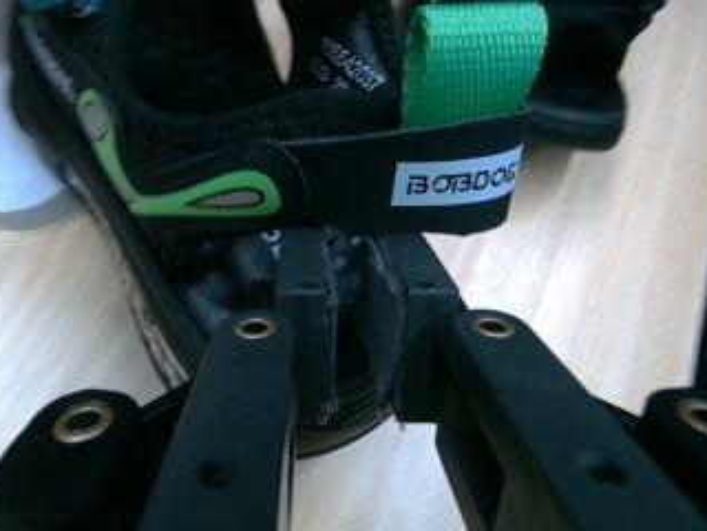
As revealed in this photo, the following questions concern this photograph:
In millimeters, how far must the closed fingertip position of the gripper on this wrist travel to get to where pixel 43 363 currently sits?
97

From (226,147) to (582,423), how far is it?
75mm

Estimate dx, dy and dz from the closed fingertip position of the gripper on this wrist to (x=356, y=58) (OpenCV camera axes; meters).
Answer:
(0.005, -0.049, 0.017)

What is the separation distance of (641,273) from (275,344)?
16.7 cm

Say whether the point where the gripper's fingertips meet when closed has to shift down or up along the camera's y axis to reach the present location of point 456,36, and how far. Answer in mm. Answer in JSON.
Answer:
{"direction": "up", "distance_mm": 36}

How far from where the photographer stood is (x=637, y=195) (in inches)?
8.08

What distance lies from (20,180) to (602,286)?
8.07 inches

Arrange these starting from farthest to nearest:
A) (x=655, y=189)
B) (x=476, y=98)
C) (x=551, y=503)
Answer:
1. (x=655, y=189)
2. (x=476, y=98)
3. (x=551, y=503)

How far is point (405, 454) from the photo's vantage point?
14.5 cm

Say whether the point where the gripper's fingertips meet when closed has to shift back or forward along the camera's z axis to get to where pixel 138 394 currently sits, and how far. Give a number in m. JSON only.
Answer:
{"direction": "forward", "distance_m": 0.028}

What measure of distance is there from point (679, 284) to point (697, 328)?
1.7 cm

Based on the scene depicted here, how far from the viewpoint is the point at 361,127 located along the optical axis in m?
0.10

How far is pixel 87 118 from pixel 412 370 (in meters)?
0.09

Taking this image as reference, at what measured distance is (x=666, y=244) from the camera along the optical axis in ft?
0.65

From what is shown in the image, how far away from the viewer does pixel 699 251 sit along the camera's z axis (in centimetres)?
19.9

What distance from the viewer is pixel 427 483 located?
143mm

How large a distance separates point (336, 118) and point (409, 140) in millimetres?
15

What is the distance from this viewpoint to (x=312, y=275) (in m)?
0.09

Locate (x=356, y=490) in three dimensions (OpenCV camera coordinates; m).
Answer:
(0.001, 0.065, 0.138)

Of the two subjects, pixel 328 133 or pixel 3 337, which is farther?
pixel 3 337

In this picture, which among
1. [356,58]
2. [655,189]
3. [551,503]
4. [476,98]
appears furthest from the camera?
[655,189]

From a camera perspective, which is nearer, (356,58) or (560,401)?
(560,401)

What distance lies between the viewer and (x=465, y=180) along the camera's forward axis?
9.8 centimetres

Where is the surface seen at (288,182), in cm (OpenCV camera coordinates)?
(-1.3, -1.6, 9.5)

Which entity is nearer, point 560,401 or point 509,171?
point 560,401

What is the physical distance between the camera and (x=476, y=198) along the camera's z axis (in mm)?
101

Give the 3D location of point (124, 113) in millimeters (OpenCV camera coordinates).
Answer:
(-50, -33, 100)
